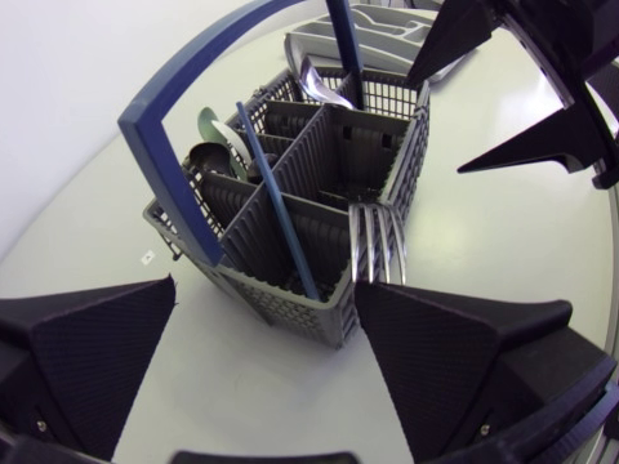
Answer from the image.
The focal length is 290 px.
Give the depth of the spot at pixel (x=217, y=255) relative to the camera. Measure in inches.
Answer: 5.9 inches.
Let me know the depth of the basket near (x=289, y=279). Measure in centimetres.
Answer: 24.2 centimetres.
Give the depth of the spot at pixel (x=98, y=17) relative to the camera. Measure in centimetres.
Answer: 36.1 centimetres.
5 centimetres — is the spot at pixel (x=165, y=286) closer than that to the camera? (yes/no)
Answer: No.
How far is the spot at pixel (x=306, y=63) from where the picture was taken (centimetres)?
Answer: 18.9 centimetres.
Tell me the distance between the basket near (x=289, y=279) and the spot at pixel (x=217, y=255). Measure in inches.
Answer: 4.0 inches.
